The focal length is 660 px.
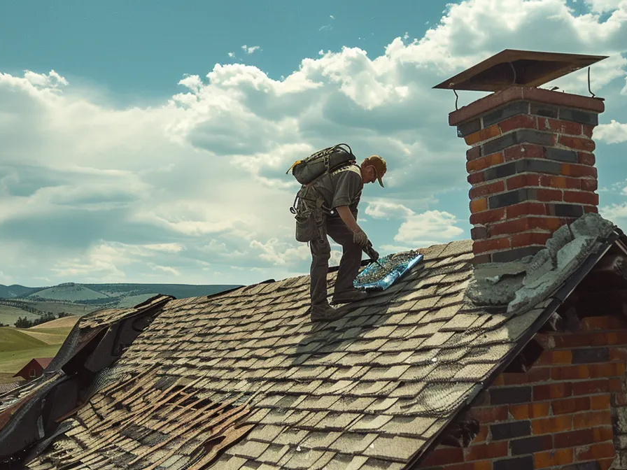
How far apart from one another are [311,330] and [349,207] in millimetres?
1153

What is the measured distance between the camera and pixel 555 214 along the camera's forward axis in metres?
4.67

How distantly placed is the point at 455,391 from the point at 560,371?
110cm

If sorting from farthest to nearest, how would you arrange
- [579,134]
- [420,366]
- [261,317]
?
[261,317] > [579,134] > [420,366]

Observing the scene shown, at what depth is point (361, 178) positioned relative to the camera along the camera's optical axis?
6.04 meters

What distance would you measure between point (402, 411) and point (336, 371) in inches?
44.0

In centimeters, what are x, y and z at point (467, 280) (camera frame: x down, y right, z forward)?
(34, 110, 504)

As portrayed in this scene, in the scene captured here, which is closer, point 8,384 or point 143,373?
point 143,373

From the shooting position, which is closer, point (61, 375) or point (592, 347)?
point (592, 347)

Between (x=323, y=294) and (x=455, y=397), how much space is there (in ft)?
8.86

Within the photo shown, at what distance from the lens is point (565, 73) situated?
204 inches

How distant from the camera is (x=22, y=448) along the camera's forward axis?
7.09 meters

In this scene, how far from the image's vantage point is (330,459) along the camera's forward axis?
3.57m

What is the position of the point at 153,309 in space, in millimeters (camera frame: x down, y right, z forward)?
(1162, -2484, 10035)

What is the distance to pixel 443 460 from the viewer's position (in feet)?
12.2

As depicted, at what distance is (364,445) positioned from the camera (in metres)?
3.51

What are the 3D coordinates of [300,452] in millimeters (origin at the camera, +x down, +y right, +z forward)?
(1253, -82, 3827)

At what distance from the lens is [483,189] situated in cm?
481

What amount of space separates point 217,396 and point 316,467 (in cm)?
220

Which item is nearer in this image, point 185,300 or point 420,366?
point 420,366

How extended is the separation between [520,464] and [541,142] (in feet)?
6.76

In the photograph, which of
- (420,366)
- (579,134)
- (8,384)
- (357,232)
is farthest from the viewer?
(8,384)

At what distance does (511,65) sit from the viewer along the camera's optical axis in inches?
197
